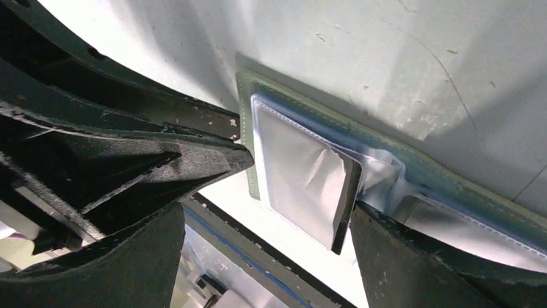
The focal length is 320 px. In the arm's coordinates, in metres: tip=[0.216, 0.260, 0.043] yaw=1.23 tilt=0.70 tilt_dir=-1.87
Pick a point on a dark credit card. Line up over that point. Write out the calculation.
Dark credit card: pixel (347, 203)
Spot straight below the gripper: (296, 176)
Gap right in the picture ≈ 0.030 m
Gap up in the picture ≈ 0.004 m
Picture right, in the arm's axes = (cos(yaw), sin(yaw)) = (cos(1.23), sin(1.23)) = (0.334, 0.942)
Picture up, in the arm's axes = (-sin(yaw), cos(yaw)) = (-0.942, 0.334)
Move = gap right × picture right + gap up × picture up = 0.030 × (0.334, 0.942) + 0.004 × (-0.942, 0.334) = (0.006, 0.030) m
Target = tip + move = (0.216, 0.260) + (0.006, 0.030) = (0.222, 0.290) m
Distance to move = √(0.006² + 0.030²) = 0.031 m
Lined up before the move (within 0.02 m)? 0.031 ≥ 0.02, so no
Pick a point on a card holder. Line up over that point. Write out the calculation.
Card holder: pixel (410, 168)
Spot straight below the gripper: (296, 176)
Gap right in the picture ≈ 0.045 m
Gap up in the picture ≈ 0.038 m
Picture right, in the arm's axes = (cos(yaw), sin(yaw)) = (cos(1.23), sin(1.23)) = (0.334, 0.942)
Picture up, in the arm's axes = (-sin(yaw), cos(yaw)) = (-0.942, 0.334)
Move = gap right × picture right + gap up × picture up = 0.045 × (0.334, 0.942) + 0.038 × (-0.942, 0.334) = (-0.021, 0.055) m
Target = tip + move = (0.216, 0.260) + (-0.021, 0.055) = (0.195, 0.315) m
Distance to move = √((-0.021)² + 0.055²) = 0.059 m
Lined up before the move (within 0.02 m)? 0.059 ≥ 0.02, so no
